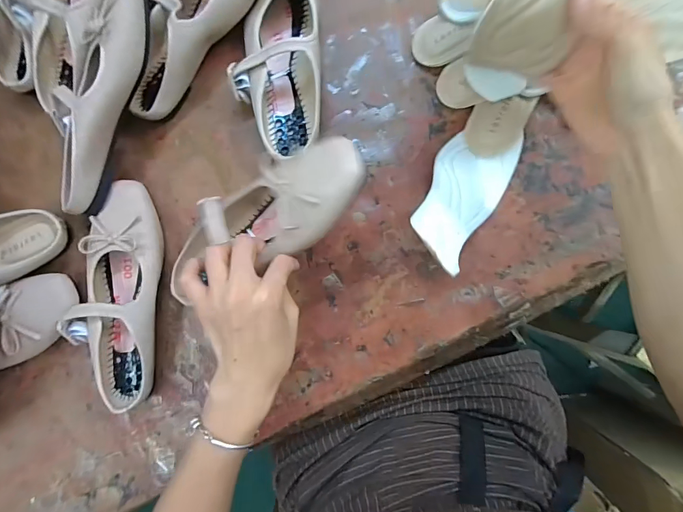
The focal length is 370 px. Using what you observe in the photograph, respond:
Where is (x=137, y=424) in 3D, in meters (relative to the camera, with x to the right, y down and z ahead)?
(-0.236, 0.195, 0.424)

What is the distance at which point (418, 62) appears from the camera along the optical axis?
0.415 meters

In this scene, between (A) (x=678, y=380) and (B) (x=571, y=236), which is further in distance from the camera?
(B) (x=571, y=236)

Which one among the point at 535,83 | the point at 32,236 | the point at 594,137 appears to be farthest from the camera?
the point at 32,236

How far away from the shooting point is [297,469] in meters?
0.462

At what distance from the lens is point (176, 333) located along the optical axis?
0.428 meters

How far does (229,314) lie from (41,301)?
27.3 centimetres

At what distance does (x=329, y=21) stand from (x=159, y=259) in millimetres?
334

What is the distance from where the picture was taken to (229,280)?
0.946 ft

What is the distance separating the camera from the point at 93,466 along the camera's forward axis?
0.429 m

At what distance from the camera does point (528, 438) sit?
0.440m

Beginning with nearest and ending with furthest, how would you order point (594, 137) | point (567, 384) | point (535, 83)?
point (594, 137), point (535, 83), point (567, 384)

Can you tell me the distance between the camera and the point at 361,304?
41.4cm

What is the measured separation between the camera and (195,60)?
1.292ft

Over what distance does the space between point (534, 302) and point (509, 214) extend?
9.8 centimetres

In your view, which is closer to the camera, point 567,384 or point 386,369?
point 386,369

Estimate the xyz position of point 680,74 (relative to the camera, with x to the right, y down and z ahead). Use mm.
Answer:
(357, -192, 405)

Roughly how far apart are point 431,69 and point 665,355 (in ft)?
1.127

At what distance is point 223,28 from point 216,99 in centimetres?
7.5

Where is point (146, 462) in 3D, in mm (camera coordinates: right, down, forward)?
(-225, 237, 424)

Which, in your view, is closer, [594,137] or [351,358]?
[594,137]

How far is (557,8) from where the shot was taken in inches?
10.60

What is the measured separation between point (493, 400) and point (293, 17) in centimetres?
49.9
